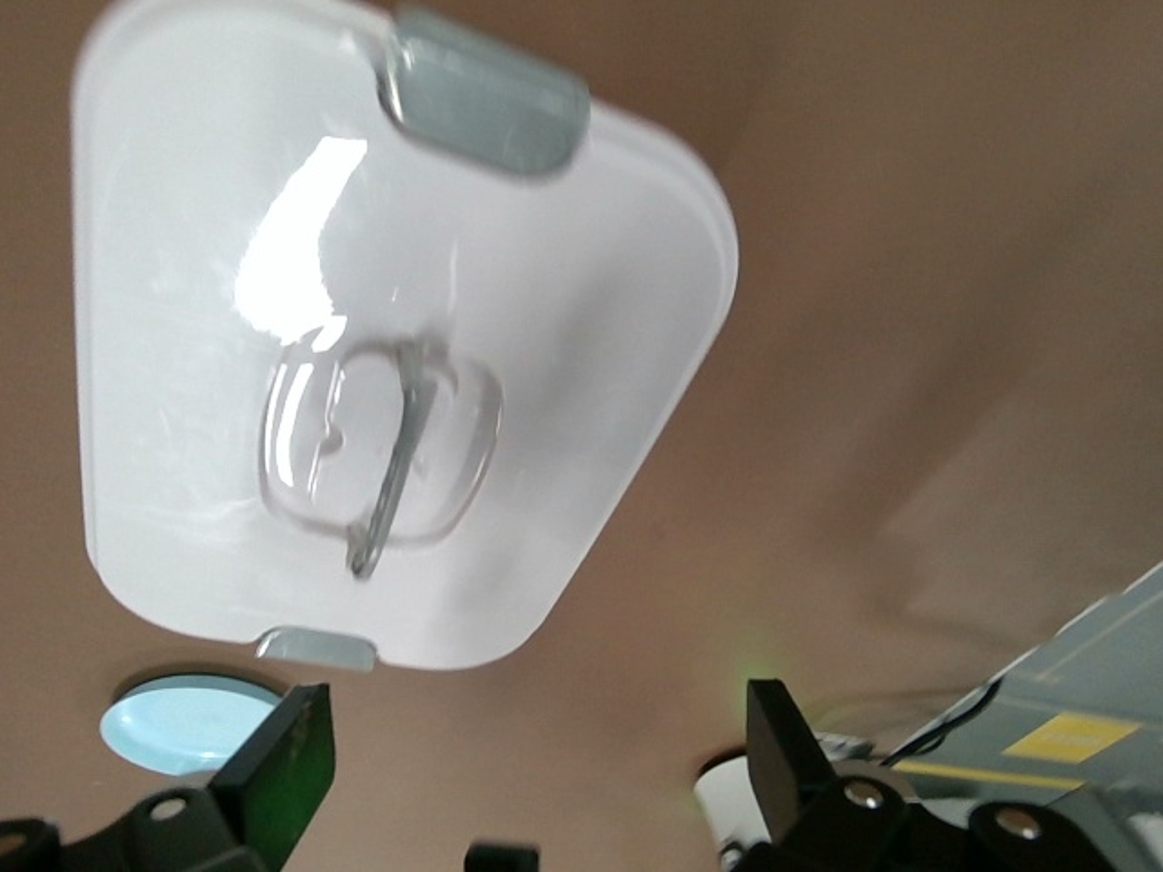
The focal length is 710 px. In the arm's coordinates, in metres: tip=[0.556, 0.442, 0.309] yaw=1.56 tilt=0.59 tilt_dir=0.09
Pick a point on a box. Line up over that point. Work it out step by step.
Box: pixel (546, 237)
Where the gripper would land: (527, 334)
Error right in the picture ≈ 0.010 m
Error up in the picture ≈ 0.041 m
Picture right, in the arm's axes = (cos(yaw), sin(yaw)) = (cos(1.56), sin(1.56)) = (0.011, 1.000)
Picture up, in the arm's axes = (-sin(yaw), cos(yaw)) = (-1.000, 0.011)
Move = error right × picture right + error up × picture up = 0.010 × (0.011, 1.000) + 0.041 × (-1.000, 0.011) = (-0.041, 0.010) m
New position = tip + move = (0.556, 0.442) + (-0.041, 0.010) = (0.515, 0.452) m
Distance to move = √((-0.041)² + 0.010²) = 0.042 m
Lined up to begin with (within 0.02 m)? 0.042 ≥ 0.02, so no
